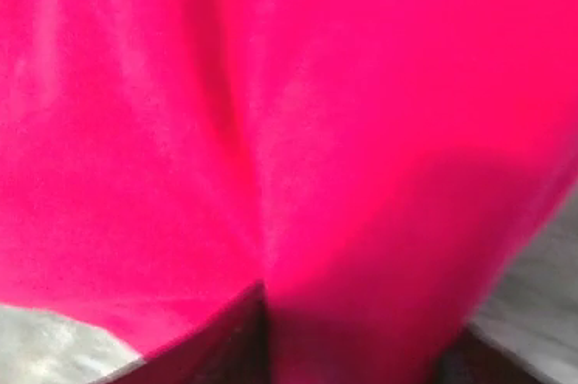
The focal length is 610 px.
Input: Please say distance from gripper finger tip until the red cloth seen at (166, 78). Don't use digits.
Output: six centimetres
